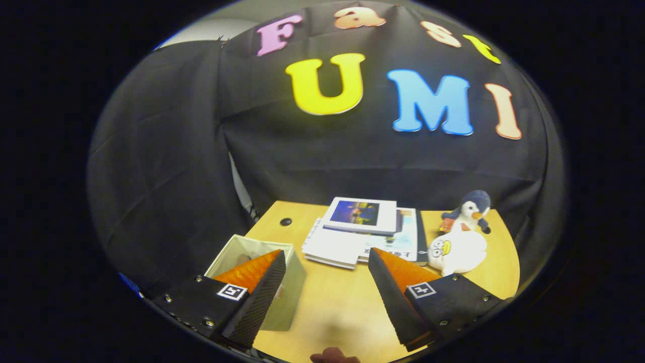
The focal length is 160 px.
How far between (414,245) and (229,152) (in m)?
1.12

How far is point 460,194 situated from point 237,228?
1.34 meters

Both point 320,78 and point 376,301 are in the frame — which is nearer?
point 376,301

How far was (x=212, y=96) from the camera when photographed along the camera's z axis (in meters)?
0.65

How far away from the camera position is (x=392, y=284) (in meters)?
0.08

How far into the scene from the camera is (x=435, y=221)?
0.56 m

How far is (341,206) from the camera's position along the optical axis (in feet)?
1.94

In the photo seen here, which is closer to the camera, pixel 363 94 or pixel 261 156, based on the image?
pixel 363 94

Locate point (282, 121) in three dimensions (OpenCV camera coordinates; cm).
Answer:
(-21.3, -36.0, 69.9)

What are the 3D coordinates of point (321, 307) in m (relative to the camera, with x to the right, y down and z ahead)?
(-0.017, 0.366, 0.329)

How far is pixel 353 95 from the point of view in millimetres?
543

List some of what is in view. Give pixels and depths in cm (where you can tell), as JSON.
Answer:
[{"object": "white plush toy", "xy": [459, 252], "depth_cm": 30.2}, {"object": "small plush penguin", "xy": [473, 209]}, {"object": "storage box", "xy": [290, 282], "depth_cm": 31.9}, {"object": "wooden table", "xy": [332, 307], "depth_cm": 32.8}]

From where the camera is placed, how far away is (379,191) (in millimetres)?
733

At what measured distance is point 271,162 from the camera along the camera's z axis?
83.5 cm

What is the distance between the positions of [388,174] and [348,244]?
39.4 centimetres

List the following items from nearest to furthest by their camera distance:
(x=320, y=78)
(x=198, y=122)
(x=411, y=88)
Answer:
(x=411, y=88)
(x=320, y=78)
(x=198, y=122)

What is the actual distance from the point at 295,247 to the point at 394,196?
500 millimetres

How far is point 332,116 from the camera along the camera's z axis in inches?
24.60
